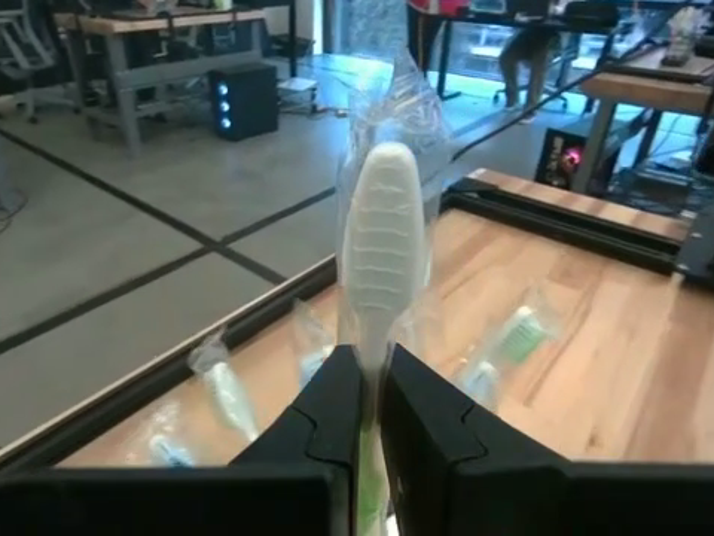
Measure the straight-line distance from pixel 637,270 to the wrapped toothbrush at 378,238.
a: 32 cm
b: 64 cm
b
depth check: the wrapped toothbrush at 378,238 beyond pixel 637,270?
a: No
b: Yes
a
In the actual world, pixel 326,78 is how far from pixel 18,131?
a: 556 cm
b: 1057 cm
c: 293 cm
d: 154 cm
c
camera to pixel 139,146 distance pls
a: 155 cm
b: 339 cm
c: 1617 cm
d: 740 cm
b
Need to know if pixel 536,78 is further from the camera than pixel 326,78.
a: Yes
b: No
b
From the camera's point of view, is pixel 9,241 more than 400 cm away?
a: No
b: Yes
a
So how far away from us is pixel 121,145 in this picture?
a: 358 cm
b: 213 cm
a
